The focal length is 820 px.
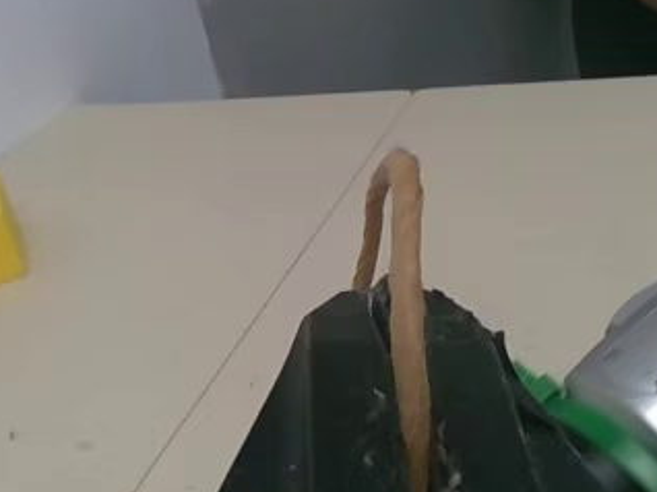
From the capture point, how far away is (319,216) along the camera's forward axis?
545mm

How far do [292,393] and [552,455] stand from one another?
2.2cm

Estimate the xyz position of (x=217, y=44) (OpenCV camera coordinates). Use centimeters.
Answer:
(-15.3, -27.9, 113.1)

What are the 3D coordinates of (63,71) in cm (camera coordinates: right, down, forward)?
(-27.9, -18.4, 85.4)

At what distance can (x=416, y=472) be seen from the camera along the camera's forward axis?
0.06 meters

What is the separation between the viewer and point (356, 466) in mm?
62

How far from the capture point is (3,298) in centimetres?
53.5

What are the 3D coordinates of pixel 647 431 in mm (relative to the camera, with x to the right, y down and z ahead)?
(77, 45, 196)

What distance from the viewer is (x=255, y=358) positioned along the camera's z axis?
42.6 centimetres

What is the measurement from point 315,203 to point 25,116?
400 mm

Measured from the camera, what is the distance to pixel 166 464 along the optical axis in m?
0.37

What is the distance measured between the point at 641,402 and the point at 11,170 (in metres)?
0.66

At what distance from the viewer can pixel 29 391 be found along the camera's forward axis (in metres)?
0.44

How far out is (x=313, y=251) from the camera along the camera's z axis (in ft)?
1.66

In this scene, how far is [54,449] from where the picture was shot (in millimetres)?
394
